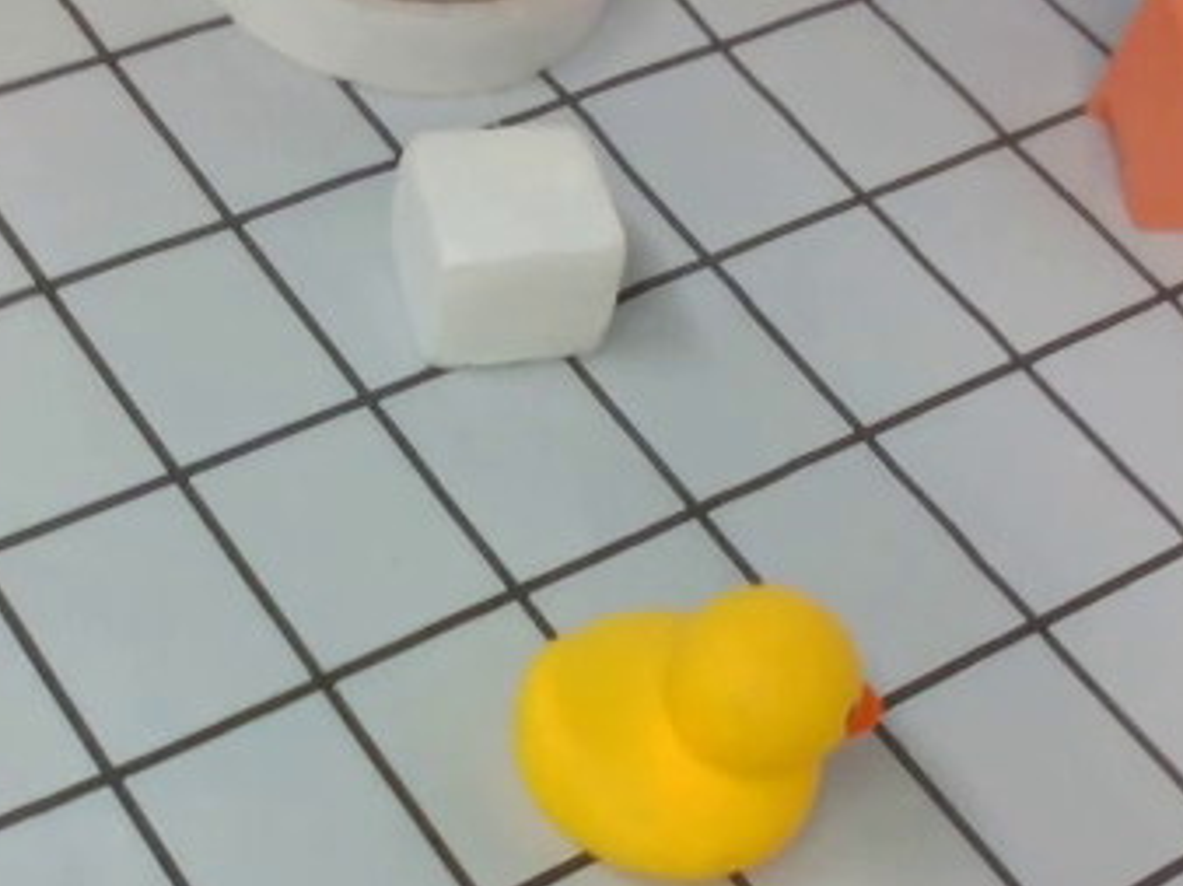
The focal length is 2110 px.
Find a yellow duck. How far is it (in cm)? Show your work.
Pixel: (687, 737)
Endpoints: (524, 778), (866, 704)
Span in the image = sqrt((866 - 524)^2 + (778 - 704)^2) = 350 px
Physical span ≈ 5.5 cm
Depth = focal length * physical span / span in the image = 2110 * 5.5 / 350 = 33.2 cm
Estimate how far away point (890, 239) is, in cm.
43.8
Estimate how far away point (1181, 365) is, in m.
0.43
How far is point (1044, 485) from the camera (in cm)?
40.8
